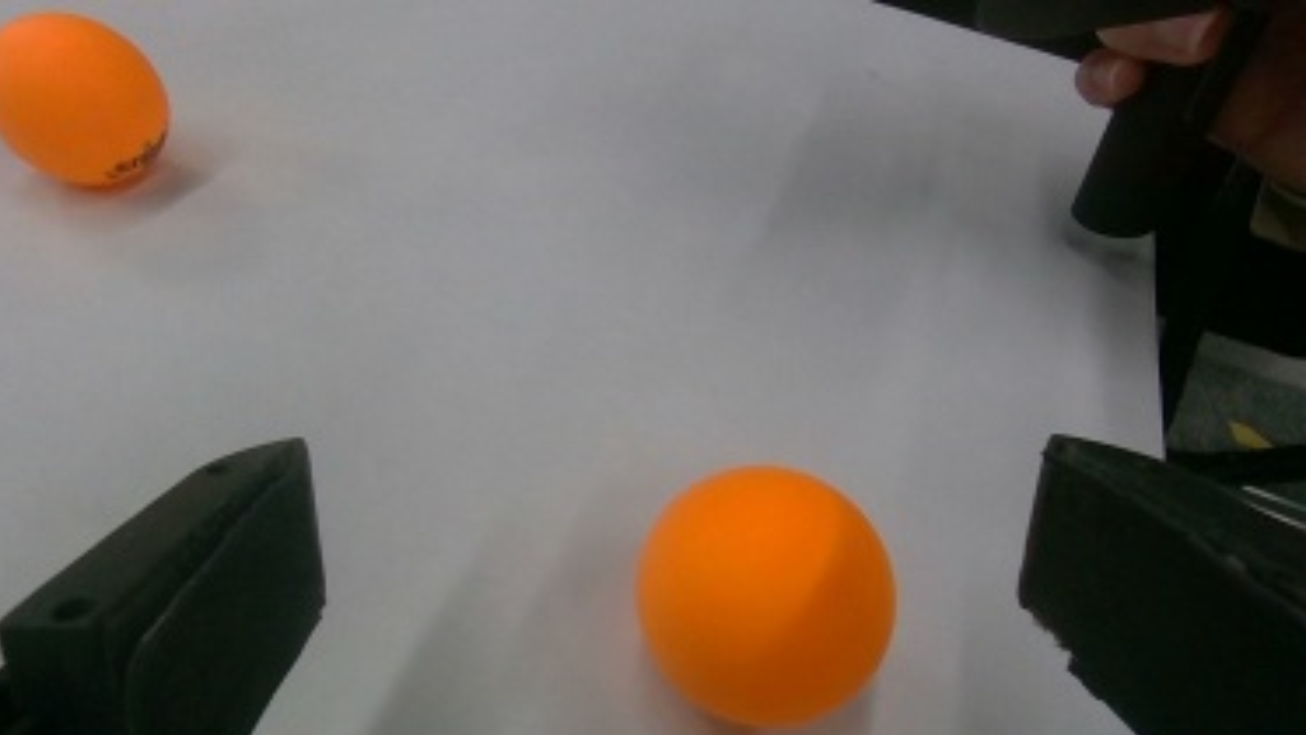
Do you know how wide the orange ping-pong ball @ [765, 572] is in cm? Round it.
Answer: 4
